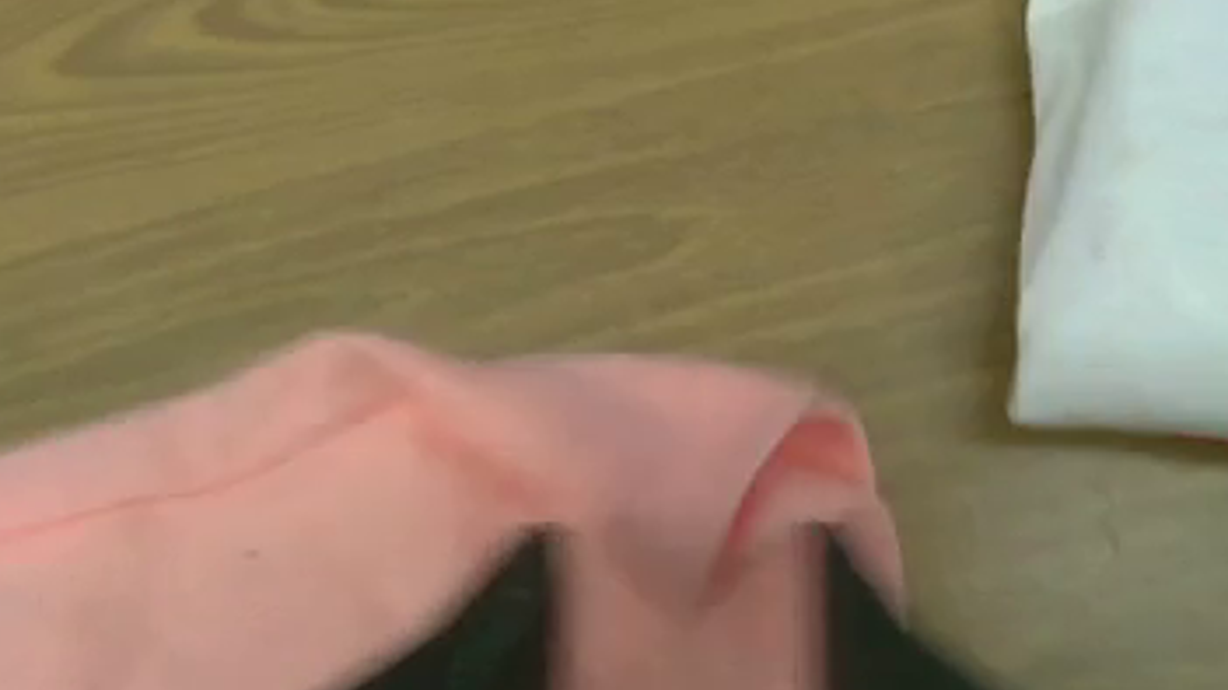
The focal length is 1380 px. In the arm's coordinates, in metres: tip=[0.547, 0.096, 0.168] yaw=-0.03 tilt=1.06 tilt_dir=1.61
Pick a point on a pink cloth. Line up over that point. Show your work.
Pink cloth: pixel (22, 639)
Going straight down, the gripper lands at: (793, 595)
Gap right in the picture ≈ -0.169 m
Gap up in the picture ≈ -0.008 m
Picture right, in the arm's axes = (cos(yaw), sin(yaw)) = (cos(-0.03), sin(-0.03)) = (1.000, -0.030)
Picture up, in the arm's axes = (-sin(yaw), cos(yaw)) = (0.030, 1.000)
Move = gap right × picture right + gap up × picture up = -0.169 × (1.000, -0.030) + (-0.008) × (0.030, 1.000) = (-0.169, -0.003) m
New position = tip + move = (0.547, 0.096) + (-0.169, -0.003) = (0.378, 0.093) m
Length of the move = √((-0.169)² + (-0.003)²) = 0.169 m
Lined up to begin with (within 0.02 m)? 0.169 ≥ 0.02, so no
